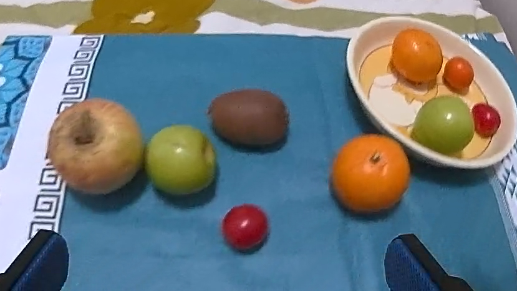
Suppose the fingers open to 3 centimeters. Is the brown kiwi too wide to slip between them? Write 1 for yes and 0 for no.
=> 1
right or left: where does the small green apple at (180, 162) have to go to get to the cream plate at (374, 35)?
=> Right.
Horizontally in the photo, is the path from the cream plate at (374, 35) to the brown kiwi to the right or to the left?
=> Left.
